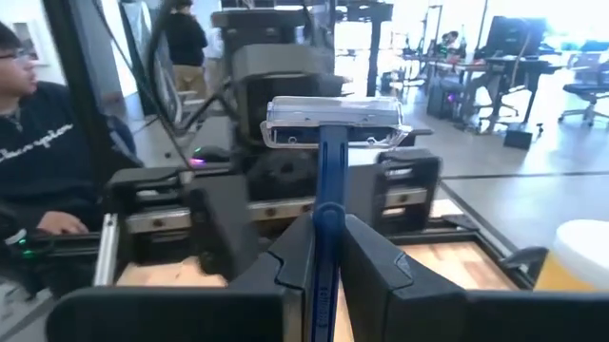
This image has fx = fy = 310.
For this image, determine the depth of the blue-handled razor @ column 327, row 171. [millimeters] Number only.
99
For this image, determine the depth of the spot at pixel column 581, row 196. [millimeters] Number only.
2670
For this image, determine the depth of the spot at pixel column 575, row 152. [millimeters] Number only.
3554
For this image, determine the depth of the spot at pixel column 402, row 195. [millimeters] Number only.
187
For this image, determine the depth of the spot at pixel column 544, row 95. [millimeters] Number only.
4444
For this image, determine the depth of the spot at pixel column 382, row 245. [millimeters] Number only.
79
